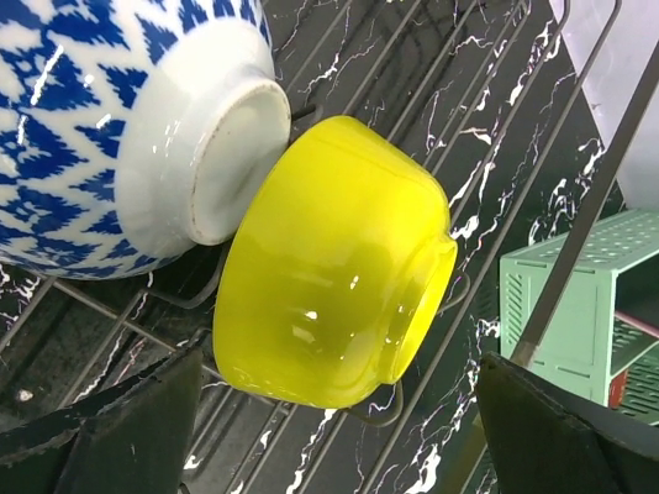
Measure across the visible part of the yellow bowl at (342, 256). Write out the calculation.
True size ~ 9.6 cm
Opposite edges: (274, 397), (398, 150)
Apparent size = sqrt((398 - 274)**2 + (397 - 150)**2) = 276 px
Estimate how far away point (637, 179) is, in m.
0.488
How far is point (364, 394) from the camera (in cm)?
17.8
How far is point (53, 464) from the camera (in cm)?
7.4
